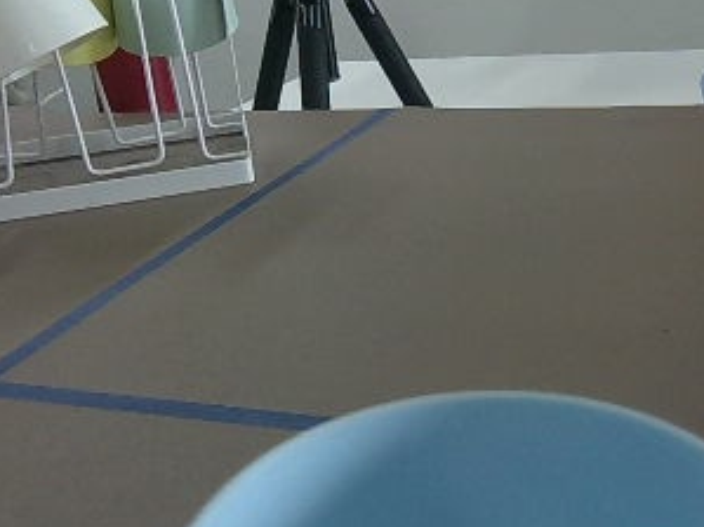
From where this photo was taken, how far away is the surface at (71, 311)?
About 47 centimetres.

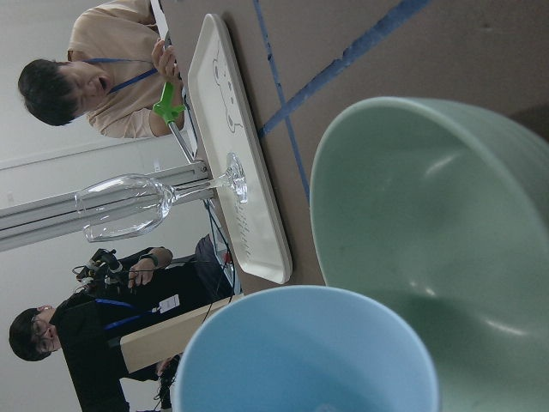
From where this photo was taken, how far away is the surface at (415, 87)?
About 20 centimetres.

